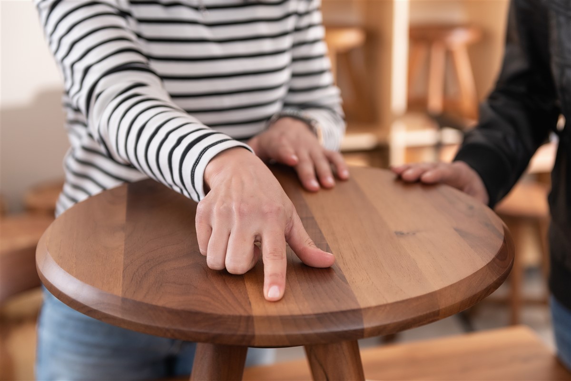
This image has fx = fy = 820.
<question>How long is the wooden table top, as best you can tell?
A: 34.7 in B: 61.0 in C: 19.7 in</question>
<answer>C</answer>
